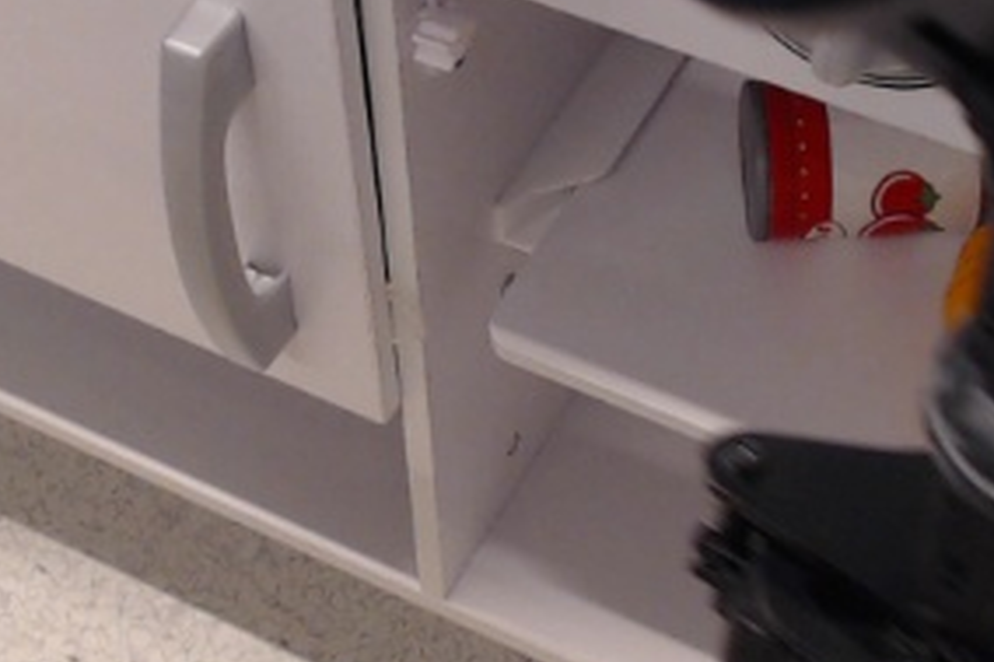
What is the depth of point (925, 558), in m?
0.296
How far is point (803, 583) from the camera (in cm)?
32.6
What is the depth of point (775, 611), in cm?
32.3
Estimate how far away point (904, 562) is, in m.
0.312
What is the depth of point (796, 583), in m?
0.326
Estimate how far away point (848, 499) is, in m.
0.320
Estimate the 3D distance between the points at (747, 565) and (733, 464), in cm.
1.7
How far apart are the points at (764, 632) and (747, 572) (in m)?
0.009
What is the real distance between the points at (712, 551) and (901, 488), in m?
0.033
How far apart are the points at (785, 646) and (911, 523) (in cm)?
2.7
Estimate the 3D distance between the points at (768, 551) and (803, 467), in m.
0.014
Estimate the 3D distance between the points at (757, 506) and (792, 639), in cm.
2.2
